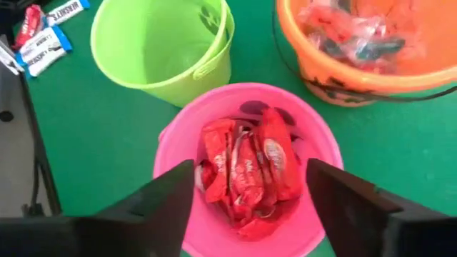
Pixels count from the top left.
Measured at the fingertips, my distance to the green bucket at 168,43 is 28 cm.
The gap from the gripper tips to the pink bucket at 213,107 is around 12 cm.
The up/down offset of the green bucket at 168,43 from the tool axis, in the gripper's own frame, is 6 cm up.
